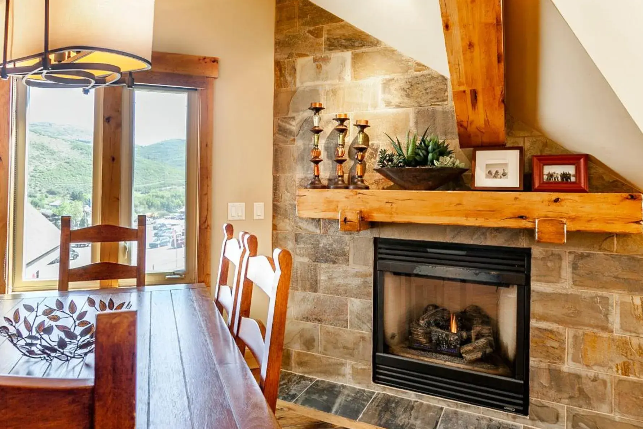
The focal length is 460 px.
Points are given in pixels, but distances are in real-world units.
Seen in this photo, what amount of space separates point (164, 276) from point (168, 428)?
1.96 metres

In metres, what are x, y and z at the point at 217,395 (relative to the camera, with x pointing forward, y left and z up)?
(1.10, 0.25, -0.42)

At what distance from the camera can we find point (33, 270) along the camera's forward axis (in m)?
2.57

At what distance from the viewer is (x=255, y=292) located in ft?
9.80

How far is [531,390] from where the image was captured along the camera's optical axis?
2.41m

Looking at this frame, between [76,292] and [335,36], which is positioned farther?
[335,36]

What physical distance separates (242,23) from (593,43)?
2018mm

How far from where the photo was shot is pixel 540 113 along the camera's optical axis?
2.22 m

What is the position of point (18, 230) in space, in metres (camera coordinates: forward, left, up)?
(2.53, 1.70, -0.09)

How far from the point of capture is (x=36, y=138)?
8.31 ft

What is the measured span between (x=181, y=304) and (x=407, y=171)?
1.26 m

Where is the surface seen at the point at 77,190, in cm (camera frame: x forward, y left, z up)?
(262, 142, 14)

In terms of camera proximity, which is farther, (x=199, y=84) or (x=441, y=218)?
(x=199, y=84)

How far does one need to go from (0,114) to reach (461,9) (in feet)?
7.86

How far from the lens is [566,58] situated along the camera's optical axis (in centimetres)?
189

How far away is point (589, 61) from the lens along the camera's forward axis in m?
1.81

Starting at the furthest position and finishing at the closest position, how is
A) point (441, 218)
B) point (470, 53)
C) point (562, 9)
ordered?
point (441, 218) → point (470, 53) → point (562, 9)

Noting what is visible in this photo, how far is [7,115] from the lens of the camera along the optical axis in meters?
2.43

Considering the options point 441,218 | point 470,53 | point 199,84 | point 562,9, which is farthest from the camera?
point 199,84

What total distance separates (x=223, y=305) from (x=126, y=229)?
2.34 ft

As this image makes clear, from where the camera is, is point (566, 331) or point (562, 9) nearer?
point (562, 9)

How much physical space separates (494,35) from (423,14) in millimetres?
462

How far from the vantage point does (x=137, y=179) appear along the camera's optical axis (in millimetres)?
2716
